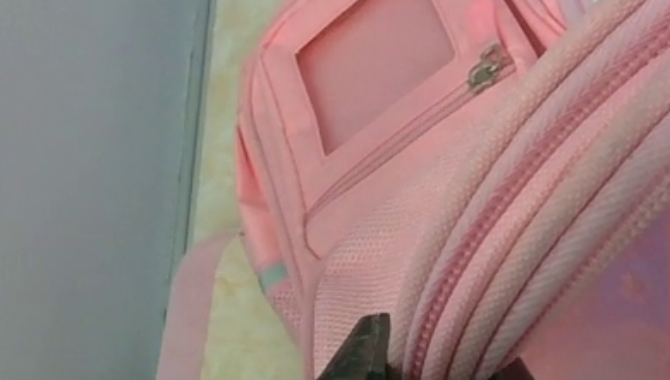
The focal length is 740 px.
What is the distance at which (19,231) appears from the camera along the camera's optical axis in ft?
1.524

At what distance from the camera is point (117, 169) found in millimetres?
529

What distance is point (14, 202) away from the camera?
0.463 meters

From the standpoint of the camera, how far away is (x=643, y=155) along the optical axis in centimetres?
8.9

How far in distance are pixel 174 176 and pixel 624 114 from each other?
1.581ft

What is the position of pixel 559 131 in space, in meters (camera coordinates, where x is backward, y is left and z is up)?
(-0.096, -0.030, 0.008)

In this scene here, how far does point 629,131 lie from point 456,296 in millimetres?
32

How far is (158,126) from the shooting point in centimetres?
55.6

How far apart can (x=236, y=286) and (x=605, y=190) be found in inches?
15.62

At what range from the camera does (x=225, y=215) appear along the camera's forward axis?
0.491 metres

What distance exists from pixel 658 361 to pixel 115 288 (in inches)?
16.06

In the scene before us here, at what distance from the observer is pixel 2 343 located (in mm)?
449

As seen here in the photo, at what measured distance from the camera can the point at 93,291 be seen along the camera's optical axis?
0.504 meters

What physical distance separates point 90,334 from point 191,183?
120 mm

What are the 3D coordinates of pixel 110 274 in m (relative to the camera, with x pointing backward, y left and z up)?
(-0.516, 0.147, -0.057)

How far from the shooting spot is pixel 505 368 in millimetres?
107

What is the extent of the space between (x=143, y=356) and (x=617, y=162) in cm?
47.9

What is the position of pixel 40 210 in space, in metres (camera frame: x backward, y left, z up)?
(-0.478, 0.177, -0.014)
